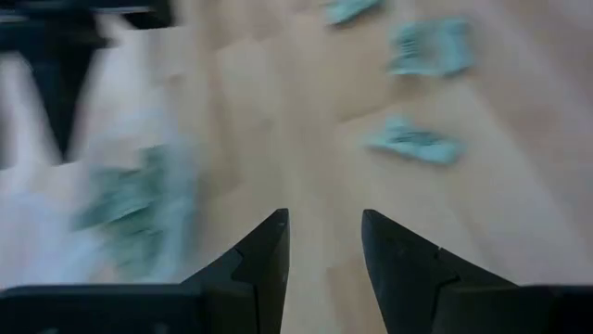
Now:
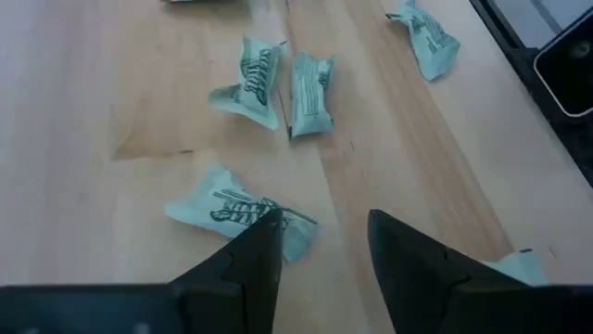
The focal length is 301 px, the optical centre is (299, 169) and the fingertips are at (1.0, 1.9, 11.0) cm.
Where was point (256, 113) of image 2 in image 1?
[416, 69]
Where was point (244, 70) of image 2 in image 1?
[400, 46]
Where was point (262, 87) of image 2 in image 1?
[416, 52]
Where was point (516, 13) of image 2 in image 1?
out of view
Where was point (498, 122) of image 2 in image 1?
out of view
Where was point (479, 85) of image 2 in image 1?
out of view
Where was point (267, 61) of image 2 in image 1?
[414, 34]
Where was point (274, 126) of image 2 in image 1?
[431, 72]
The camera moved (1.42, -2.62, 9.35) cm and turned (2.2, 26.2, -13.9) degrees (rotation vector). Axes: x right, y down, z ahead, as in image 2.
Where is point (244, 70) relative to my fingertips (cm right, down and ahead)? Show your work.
Same point in image 1: (400, 46)
Lens distortion: small
With the camera's turn undone = (400, 46) rotated by (-2.2, -26.2, 13.9) degrees = (283, 76)
Shift in x = 283 - 244 = 39 px
Pixels from centre = 283 - 299 = -16 px
Depth = (focal length · move right - pixels from centre · move ahead) / shift = (301 · 1.42 - (-16) · 9.35) / 39 = (427.42 - (-149.6)) / 39 = 577.02 / 39 = 14.8 cm
Right of the camera = (x - centre x) · depth / focal length = (244 - 299) · 14.8 / 301 = -2.7 cm
Down from the camera = (y - centre y) · depth / focal length = (70 - 169) · 14.8 / 301 = -4.9 cm
From the fingertips = (right, down, depth) - fingertips = (-2.7, -4.9, 14.8) - (1.0, 1.9, 11.0) = (-3.7, -6.8, 3.8) cm
Is that point where the fingertips would close? no
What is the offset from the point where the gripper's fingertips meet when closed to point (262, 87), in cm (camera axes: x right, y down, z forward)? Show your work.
Same point in image 1: (416, 52)
Lens distortion: small
With the camera's turn undone = (416, 52) rotated by (-2.2, -26.2, 13.9) degrees = (294, 87)
Shift in x = 294 - 262 = 32 px
Pixels from centre = 294 - 299 = -5 px
Depth = (focal length · move right - pixels from centre · move ahead) / shift = (301 · 1.42 - (-5) · 9.35) / 32 = (427.42 - (-46.75)) / 32 = 474.17 / 32 = 14.8 cm
Right of the camera = (x - centre x) · depth / focal length = (262 - 299) · 14.8 / 301 = -1.8 cm
Down from the camera = (y - centre y) · depth / focal length = (87 - 169) · 14.8 / 301 = -4.0 cm
From the fingertips = (right, down, depth) - fingertips = (-1.8, -4.0, 14.8) - (1.0, 1.9, 11.0) = (-2.8, -5.9, 3.8) cm
Is that point where the fingertips would close? no
